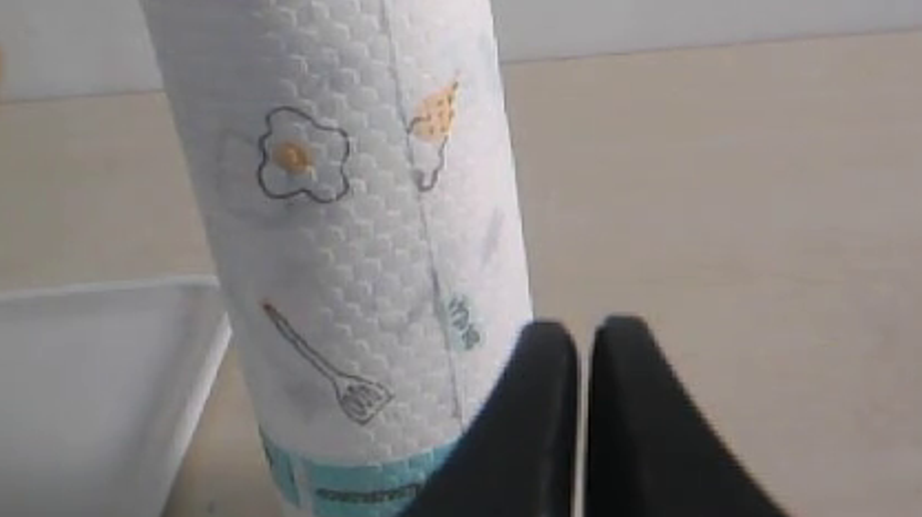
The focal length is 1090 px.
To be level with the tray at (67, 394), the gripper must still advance 27.4 cm.
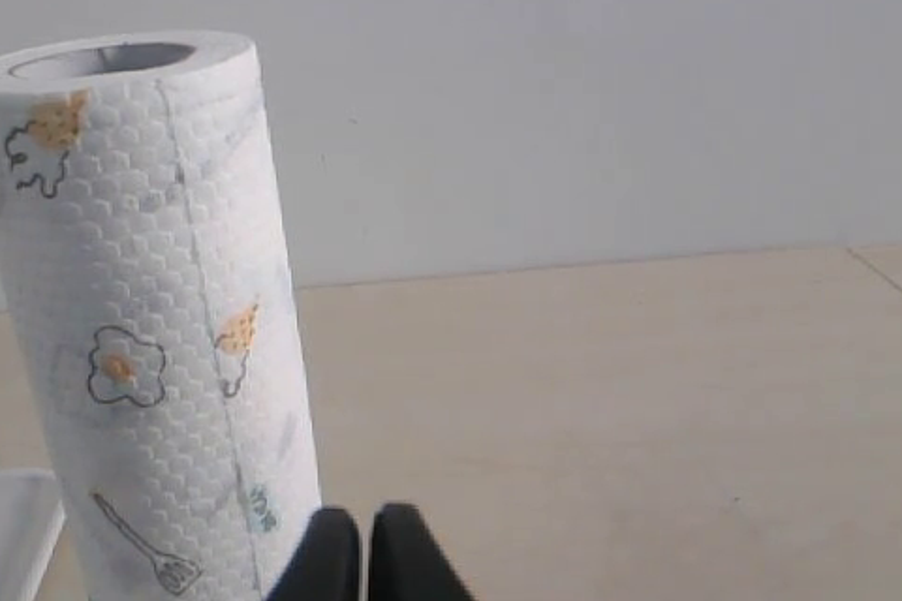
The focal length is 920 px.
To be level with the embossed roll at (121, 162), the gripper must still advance 12.1 cm.
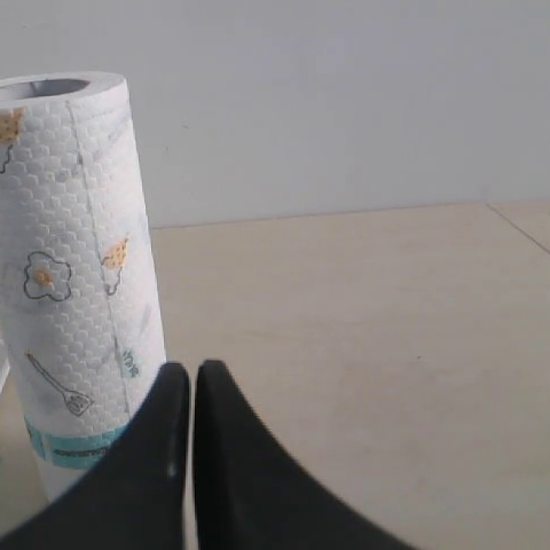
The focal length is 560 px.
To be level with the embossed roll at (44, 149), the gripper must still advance 12.1 cm.
